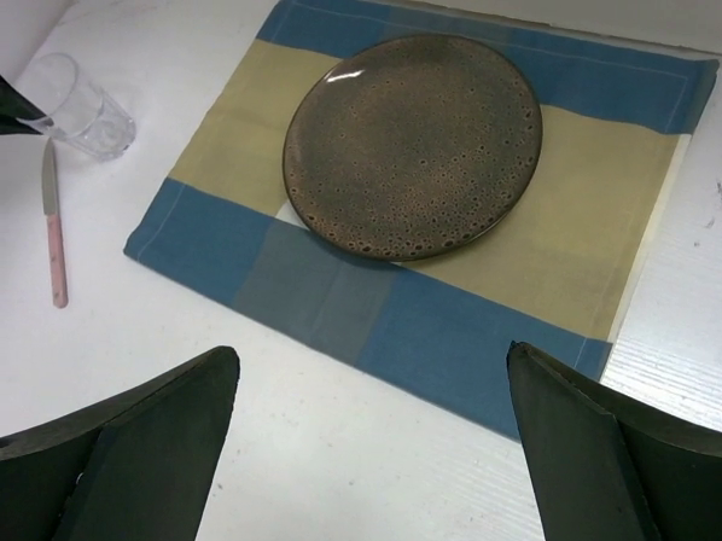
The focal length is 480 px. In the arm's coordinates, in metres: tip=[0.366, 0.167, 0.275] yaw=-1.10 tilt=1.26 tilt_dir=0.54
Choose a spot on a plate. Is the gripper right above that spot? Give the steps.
Plate: pixel (413, 145)
Where the gripper would land: (452, 432)
Gap right in the picture ≈ -0.017 m
Gap up in the picture ≈ 0.259 m
Picture right, in the arm's axes = (cos(yaw), sin(yaw)) = (cos(-1.10), sin(-1.10)) = (0.454, -0.891)
Picture up, in the arm's axes = (-sin(yaw), cos(yaw)) = (0.891, 0.454)
Move = gap right × picture right + gap up × picture up = -0.017 × (0.454, -0.891) + 0.259 × (0.891, 0.454) = (0.223, 0.133) m
Goal = tip + move = (0.366, 0.167) + (0.223, 0.133) = (0.589, 0.300) m
Length of the move = √(0.223² + 0.133²) = 0.260 m
Lined up (within 0.02 m)? 0.260 ≥ 0.02, so no
